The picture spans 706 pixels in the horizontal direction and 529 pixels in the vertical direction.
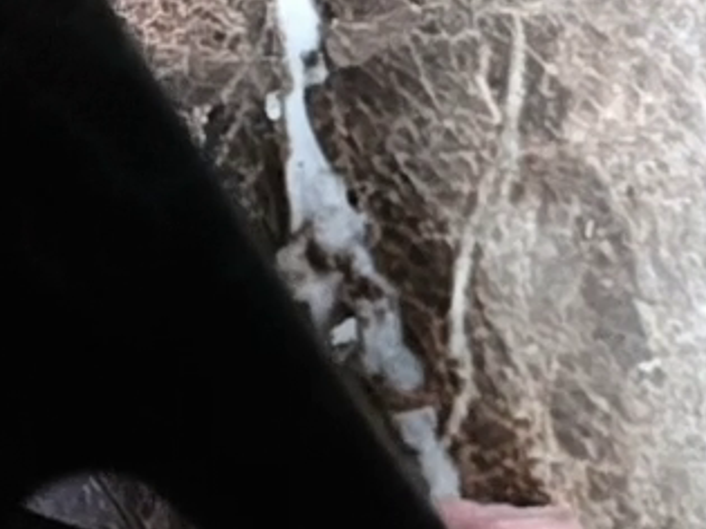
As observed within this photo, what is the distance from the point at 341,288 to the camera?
3.90 inches

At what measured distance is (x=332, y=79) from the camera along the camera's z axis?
0.10 m

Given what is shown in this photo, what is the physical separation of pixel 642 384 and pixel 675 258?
0.02 meters

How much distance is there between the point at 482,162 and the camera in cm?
9.4

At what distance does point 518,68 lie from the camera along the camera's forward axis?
92 millimetres

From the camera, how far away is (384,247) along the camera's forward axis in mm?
97

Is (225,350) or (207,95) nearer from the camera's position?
(225,350)

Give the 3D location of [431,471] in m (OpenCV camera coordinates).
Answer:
(0.010, 0.027, 0.096)

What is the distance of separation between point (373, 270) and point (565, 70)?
35mm

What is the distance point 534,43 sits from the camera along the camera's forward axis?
92mm

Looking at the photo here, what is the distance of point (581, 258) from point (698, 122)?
0.074ft

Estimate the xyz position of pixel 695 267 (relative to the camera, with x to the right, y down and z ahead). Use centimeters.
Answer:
(4.1, 0.0, 8.7)

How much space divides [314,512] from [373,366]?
0.200ft

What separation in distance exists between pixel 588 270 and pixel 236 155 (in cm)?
4.8

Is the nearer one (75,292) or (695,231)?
(75,292)

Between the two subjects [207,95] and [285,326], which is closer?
[285,326]

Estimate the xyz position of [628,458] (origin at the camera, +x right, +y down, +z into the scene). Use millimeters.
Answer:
(34, 24, 89)

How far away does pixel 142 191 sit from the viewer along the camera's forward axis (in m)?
0.03

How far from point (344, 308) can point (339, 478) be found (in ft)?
0.20

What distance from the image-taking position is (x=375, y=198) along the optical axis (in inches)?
3.84

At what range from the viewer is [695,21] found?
0.09 m
